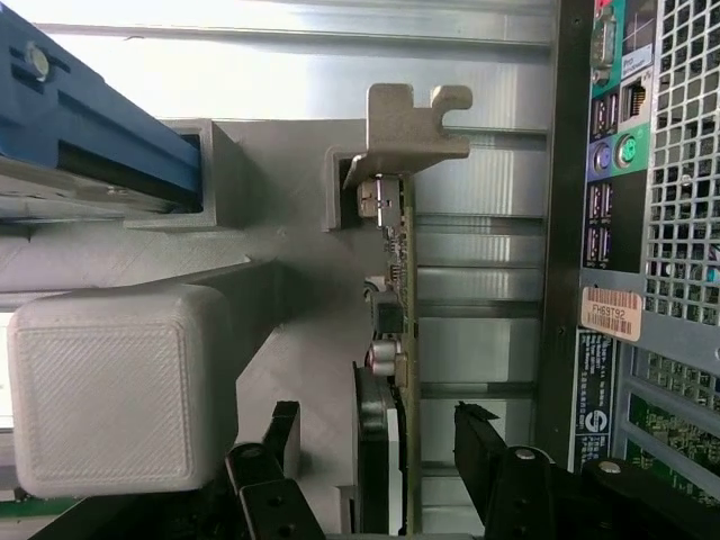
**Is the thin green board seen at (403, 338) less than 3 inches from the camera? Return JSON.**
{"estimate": false}

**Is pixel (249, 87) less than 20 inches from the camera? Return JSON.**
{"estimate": true}

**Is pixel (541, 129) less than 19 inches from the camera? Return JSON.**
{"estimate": true}

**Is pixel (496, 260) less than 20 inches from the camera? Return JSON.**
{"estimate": true}

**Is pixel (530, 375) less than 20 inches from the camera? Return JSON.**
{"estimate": true}

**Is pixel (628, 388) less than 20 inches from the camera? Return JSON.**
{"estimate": true}

